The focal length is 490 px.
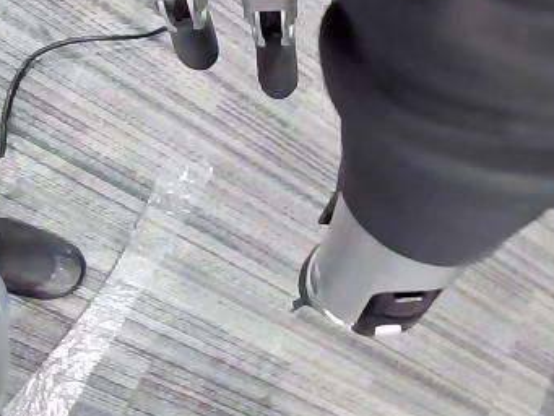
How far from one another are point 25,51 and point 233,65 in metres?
0.24

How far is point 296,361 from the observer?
0.66 metres

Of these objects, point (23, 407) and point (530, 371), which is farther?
point (530, 371)

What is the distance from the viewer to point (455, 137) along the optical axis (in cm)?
6.0

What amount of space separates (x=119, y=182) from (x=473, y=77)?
1.976 feet

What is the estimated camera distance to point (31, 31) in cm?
61.1

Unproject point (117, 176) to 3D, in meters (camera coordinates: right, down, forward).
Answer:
(-0.190, -0.039, 0.617)

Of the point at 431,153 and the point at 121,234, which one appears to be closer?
the point at 431,153

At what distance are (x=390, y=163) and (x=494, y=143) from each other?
0.01 m

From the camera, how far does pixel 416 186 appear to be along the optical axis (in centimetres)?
6.9

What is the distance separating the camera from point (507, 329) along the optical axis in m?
0.75

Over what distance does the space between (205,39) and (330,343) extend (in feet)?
1.84

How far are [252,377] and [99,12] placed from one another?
1.639 ft

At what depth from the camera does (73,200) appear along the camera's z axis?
1.978ft

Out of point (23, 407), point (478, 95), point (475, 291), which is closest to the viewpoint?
point (478, 95)

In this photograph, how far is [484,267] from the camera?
2.435ft

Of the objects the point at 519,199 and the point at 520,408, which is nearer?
the point at 519,199

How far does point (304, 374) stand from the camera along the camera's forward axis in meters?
0.66

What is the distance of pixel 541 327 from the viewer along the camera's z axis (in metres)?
0.77

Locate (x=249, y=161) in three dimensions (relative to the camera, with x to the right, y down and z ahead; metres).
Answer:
(-0.035, -0.061, 0.656)

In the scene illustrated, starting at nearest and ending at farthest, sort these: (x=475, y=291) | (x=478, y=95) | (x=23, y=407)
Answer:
(x=478, y=95) → (x=23, y=407) → (x=475, y=291)

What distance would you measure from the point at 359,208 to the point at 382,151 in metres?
0.02

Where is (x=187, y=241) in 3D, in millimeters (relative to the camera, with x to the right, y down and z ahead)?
(-108, 41, 626)
